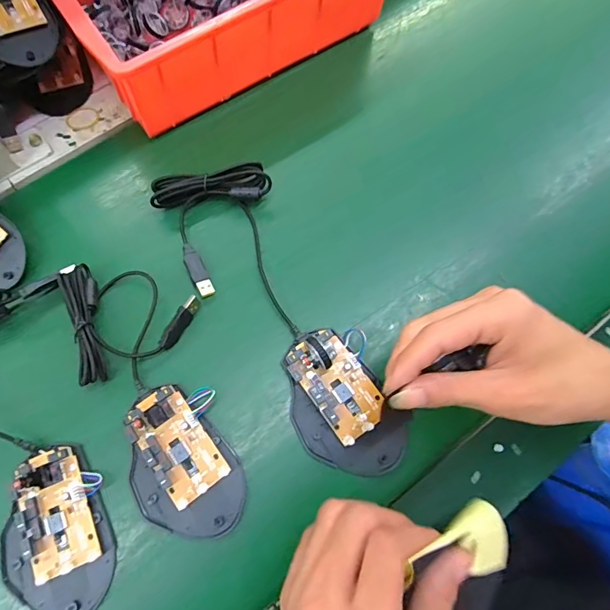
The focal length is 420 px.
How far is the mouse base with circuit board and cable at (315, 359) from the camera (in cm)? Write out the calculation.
Endpoints: (198, 174), (378, 476)
True size ≈ 27.5 cm
Size in pixels = √((378 − 198)² + (476 − 174)²) = 352 px
Depth = focal length × true size ÷ size in pixels = 420 × 27.5 ÷ 352 = 32.8 cm
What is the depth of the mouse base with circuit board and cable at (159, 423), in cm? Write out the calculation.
Endpoints: (128, 271), (201, 539)
True size ≈ 20.6 cm
Size in pixels = √((201 − 128)² + (539 − 271)²) = 278 px
Depth = focal length × true size ÷ size in pixels = 420 × 20.6 ÷ 278 = 31.1 cm
